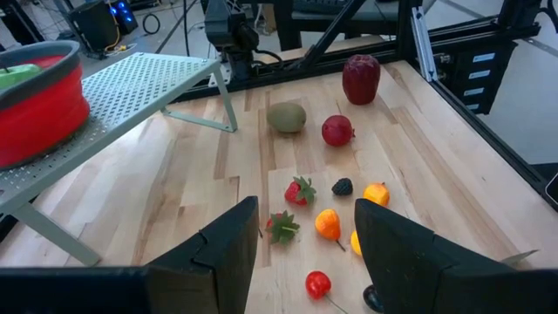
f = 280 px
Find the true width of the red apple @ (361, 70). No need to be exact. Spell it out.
Six centimetres

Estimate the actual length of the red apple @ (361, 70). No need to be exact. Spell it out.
Nine centimetres

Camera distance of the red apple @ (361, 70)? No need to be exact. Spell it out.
Forty-eight centimetres

